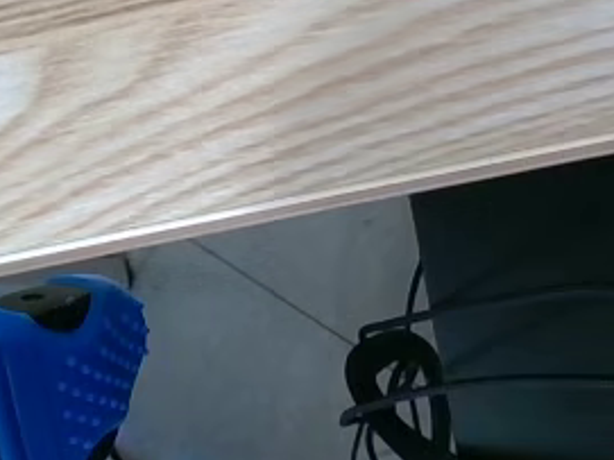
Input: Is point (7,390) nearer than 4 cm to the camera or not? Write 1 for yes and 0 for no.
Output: 0
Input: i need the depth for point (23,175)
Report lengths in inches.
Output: I'd estimate 6.1 in.
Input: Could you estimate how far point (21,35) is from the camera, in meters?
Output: Its depth is about 0.156 m.
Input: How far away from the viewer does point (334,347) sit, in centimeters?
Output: Somewhere near 85.9 cm.
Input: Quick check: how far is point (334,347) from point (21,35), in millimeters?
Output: Straight line: 722 mm.
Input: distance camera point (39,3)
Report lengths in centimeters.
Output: Maybe 15.6 cm.
